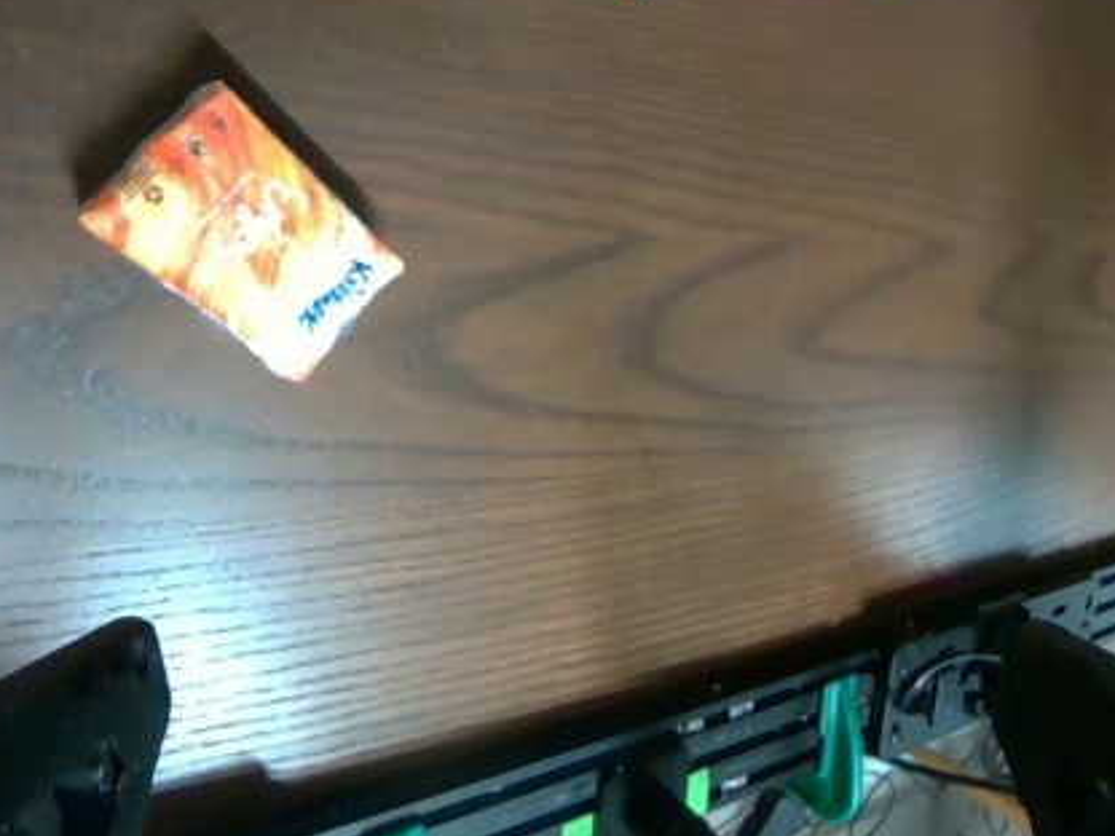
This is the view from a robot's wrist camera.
Tell me if the small orange cardboard box would slide into a 9 cm opening without touching the sides. Answer yes or no. yes
Whats the length of the small orange cardboard box
(Unit: cm) I'd guess 7.3 cm.
Depth estimate for the small orange cardboard box, please. (Unit: cm) Roughly 23.7 cm.
